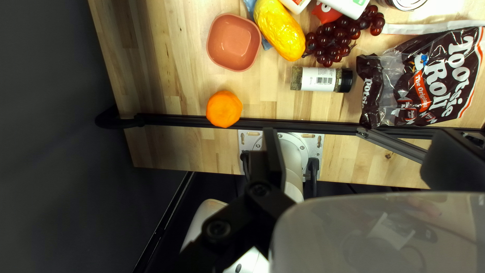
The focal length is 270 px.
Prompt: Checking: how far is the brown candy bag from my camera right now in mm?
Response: 445

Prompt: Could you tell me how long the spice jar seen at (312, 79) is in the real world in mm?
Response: 107

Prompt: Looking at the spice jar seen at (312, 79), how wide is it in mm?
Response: 42

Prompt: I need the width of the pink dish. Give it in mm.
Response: 95

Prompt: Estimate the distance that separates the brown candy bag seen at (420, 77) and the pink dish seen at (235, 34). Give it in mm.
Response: 324

